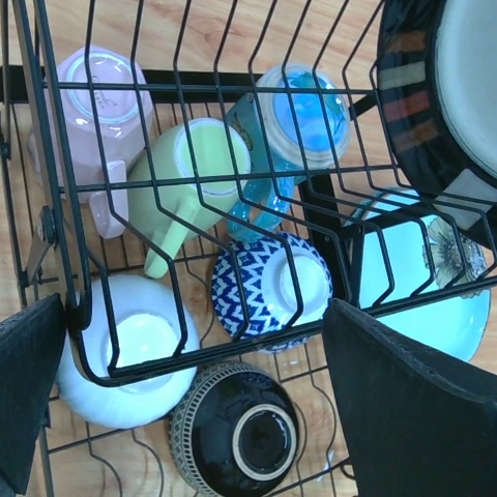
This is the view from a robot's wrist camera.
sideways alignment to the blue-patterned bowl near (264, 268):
right by 2.2 inches
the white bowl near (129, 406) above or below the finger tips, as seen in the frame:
below
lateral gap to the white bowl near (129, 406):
left by 1.8 inches
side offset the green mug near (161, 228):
left by 1.0 inches
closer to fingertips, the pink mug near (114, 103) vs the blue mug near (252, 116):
the pink mug
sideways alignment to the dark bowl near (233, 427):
right by 1.1 inches
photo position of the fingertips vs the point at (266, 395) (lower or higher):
higher
